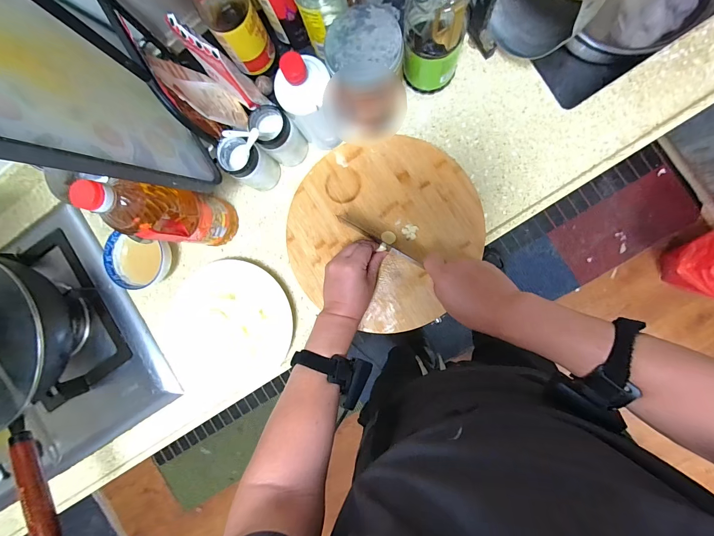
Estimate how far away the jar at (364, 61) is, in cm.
47.6
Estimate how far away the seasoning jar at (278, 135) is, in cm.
52.6
